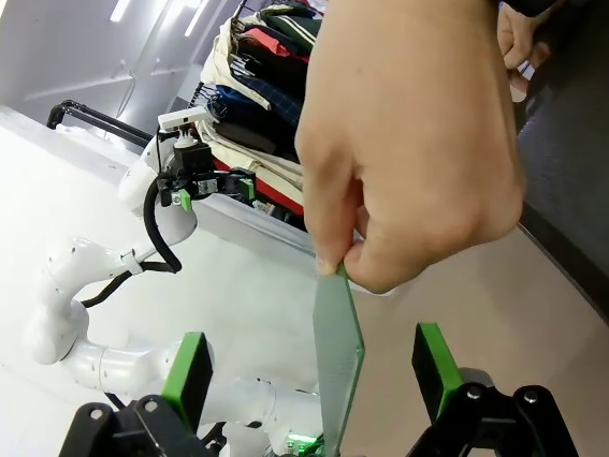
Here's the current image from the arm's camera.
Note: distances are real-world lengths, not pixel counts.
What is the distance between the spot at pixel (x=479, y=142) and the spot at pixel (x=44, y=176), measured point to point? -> ~204.4 centimeters.
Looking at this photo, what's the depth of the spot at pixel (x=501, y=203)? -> ~13.0 centimeters.
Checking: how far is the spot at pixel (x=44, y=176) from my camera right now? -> ~162.7 centimeters.
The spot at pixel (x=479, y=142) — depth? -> ~12.3 centimeters.
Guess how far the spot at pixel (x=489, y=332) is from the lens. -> ~38.4 centimeters.
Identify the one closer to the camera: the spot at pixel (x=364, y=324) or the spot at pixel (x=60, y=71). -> The spot at pixel (x=364, y=324).
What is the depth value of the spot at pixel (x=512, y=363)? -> ~33.2 centimeters.
